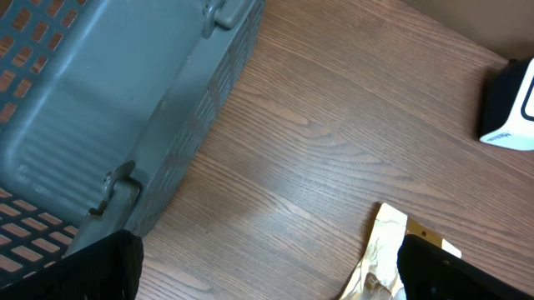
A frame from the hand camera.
- Tell me the gap between the fingertips and the grey perforated plastic basket at (121,67).
[A] 14.0 cm
[B] 40.6 cm
[C] 23.8 cm
- B
